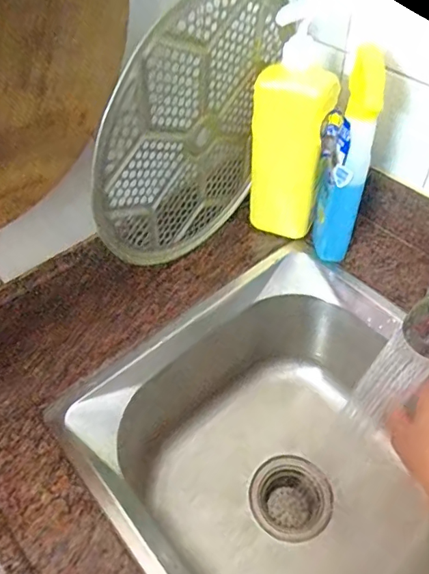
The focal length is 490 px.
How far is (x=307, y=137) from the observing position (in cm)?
55.2

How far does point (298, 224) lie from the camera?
0.648 metres

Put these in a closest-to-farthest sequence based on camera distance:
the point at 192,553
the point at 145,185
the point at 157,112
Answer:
1. the point at 157,112
2. the point at 145,185
3. the point at 192,553

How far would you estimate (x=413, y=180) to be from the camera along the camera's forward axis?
0.609 m

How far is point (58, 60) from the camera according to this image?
40.3cm

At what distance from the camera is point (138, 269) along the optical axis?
2.031 ft

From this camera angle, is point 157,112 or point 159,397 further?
point 159,397

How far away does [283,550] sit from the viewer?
0.604m

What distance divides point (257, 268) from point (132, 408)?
23.5 centimetres

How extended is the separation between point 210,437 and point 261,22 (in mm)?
522

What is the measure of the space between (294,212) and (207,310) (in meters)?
0.174

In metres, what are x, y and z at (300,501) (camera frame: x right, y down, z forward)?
(0.121, 0.301, 0.685)

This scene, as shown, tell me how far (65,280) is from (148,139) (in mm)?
200

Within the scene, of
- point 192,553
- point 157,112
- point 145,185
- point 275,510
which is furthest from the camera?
point 275,510

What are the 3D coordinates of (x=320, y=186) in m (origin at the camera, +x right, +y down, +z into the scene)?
(0.131, -0.124, 0.599)

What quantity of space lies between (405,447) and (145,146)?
357 millimetres

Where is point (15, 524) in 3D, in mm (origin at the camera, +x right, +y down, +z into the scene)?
(-182, 216, 443)

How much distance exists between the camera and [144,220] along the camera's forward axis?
548 mm

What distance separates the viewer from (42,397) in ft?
1.724

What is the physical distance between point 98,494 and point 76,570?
2.58 inches

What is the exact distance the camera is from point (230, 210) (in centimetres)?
68.0

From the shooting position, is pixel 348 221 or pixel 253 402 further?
pixel 253 402

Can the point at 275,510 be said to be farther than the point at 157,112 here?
Yes
